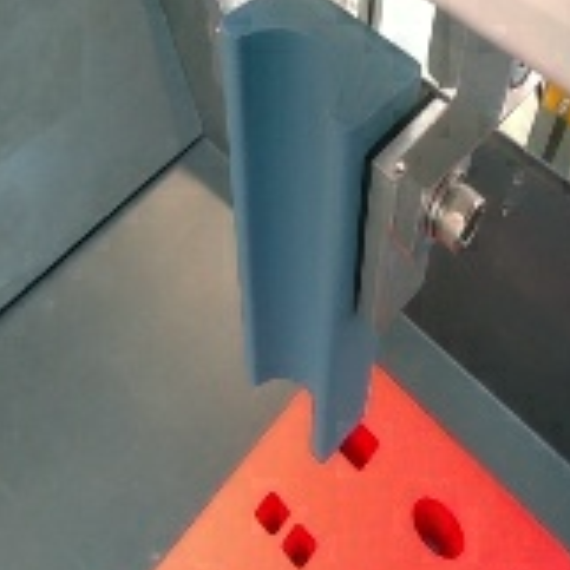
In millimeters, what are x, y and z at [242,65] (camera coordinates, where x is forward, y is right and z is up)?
(120, -9, 35)

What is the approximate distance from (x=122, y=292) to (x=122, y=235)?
53 millimetres

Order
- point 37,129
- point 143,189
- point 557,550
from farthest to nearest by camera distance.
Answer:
point 143,189
point 37,129
point 557,550

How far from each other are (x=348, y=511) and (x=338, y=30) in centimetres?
29.6

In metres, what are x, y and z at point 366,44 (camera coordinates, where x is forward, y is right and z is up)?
(0.115, 0.017, 0.037)

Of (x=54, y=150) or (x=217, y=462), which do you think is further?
(x=54, y=150)

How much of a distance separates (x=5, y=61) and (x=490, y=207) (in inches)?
17.05

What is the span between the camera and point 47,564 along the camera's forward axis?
0.401 meters

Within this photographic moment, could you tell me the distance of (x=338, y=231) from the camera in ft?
0.388

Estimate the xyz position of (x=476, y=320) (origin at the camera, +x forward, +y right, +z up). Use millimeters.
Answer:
(451, 158, -22)

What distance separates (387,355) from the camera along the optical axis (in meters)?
0.482

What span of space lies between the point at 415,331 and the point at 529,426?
0.369ft

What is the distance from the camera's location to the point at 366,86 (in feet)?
0.358

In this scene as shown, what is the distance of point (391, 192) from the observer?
0.107 m

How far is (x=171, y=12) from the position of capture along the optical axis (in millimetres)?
577

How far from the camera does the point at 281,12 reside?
0.394 feet

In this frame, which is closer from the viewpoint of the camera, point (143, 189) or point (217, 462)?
point (217, 462)

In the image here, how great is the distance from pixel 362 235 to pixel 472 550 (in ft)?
0.958

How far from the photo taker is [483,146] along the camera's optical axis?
400 millimetres

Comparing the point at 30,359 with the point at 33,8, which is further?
the point at 33,8

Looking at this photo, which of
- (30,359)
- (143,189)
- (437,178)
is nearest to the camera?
(437,178)

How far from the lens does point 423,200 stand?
10.8 cm
